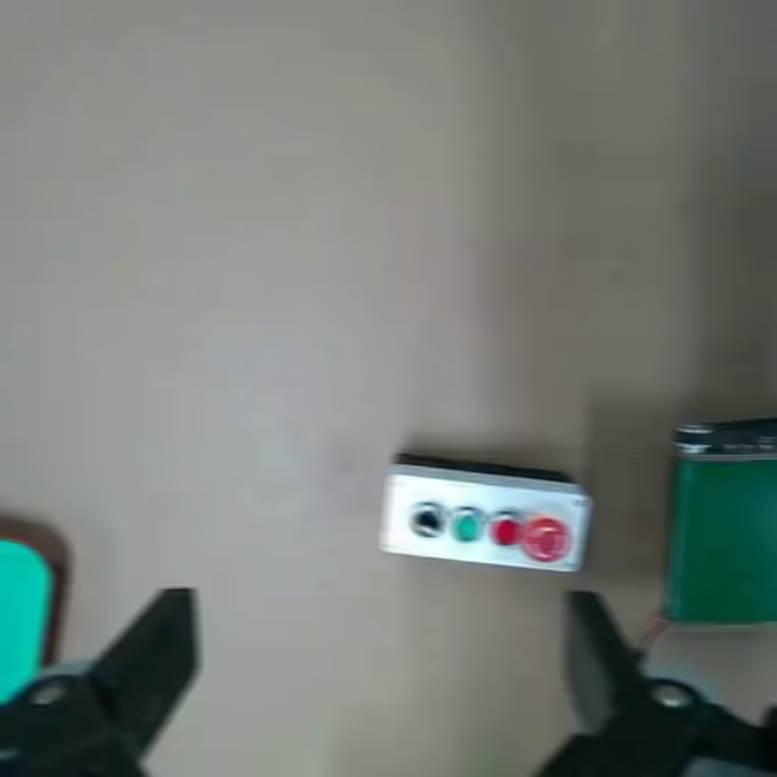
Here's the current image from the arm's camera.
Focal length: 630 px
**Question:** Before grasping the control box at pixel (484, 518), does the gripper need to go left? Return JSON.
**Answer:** {"answer": false}

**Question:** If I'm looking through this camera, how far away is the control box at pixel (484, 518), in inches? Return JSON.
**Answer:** {"answer_in": 21.1}

